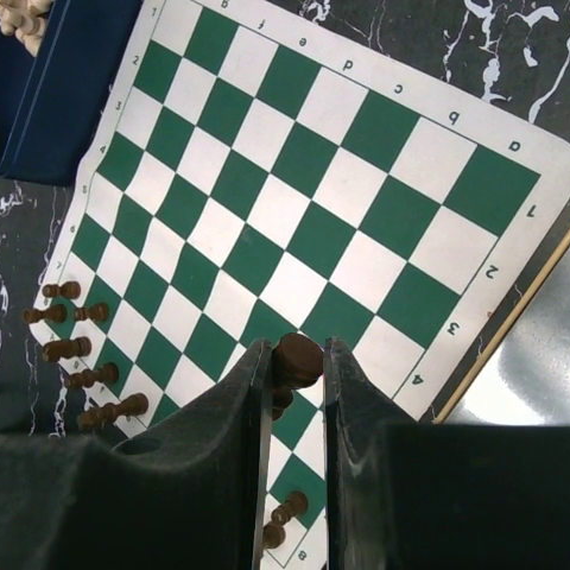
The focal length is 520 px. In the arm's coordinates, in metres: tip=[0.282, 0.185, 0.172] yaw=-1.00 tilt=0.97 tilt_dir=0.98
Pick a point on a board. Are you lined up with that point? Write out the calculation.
Board: at (316, 198)
Where the gripper would land if lowered straight down: (299, 351)
Error right in the image: about -0.083 m (as if seen from straight overhead; perspective puts the point's pixel right of the landing spot)
Error up in the image: about 0.072 m
Image right, in the arm's axes = (cos(yaw), sin(yaw)) = (cos(-1.00), sin(-1.00)) = (0.540, -0.841)
Image up, in the arm's axes = (-sin(yaw), cos(yaw)) = (0.841, 0.540)
Move = error right * image right + error up * image up = -0.083 * (0.540, -0.841) + 0.072 * (0.841, 0.540) = (0.016, 0.109) m
Goal = tip + move = (0.282, 0.185) + (0.016, 0.109) = (0.298, 0.294) m
Distance to move = sqrt(0.016^2 + 0.109^2) = 0.110 m
Lined up (within 0.02 m)? 0.110 >= 0.02, so no
